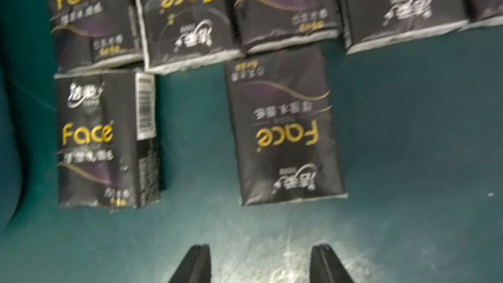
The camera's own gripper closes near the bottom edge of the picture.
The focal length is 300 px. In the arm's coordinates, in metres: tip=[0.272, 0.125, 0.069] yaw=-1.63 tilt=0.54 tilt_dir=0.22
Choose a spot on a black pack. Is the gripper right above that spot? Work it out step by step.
Black pack: pixel (289, 168)
Going straight down, the gripper lands at: (268, 211)
Offset right in the picture ≈ 0.012 m
Offset up in the picture ≈ 0.024 m
Picture right, in the arm's axes = (cos(yaw), sin(yaw)) = (cos(-1.63), sin(-1.63)) = (-0.059, -0.998)
Picture up, in the arm's axes = (-sin(yaw), cos(yaw)) = (0.998, -0.059)
Move = offset right × picture right + offset up × picture up = 0.012 × (-0.059, -0.998) + 0.024 × (0.998, -0.059) = (0.023, -0.013) m
Target = tip + move = (0.272, 0.125) + (0.023, -0.013) = (0.295, 0.112) m
Length of the move = √(0.023² + (-0.013)²) = 0.026 m
Lined up (within 0.02 m)? 0.026 ≥ 0.02, so no
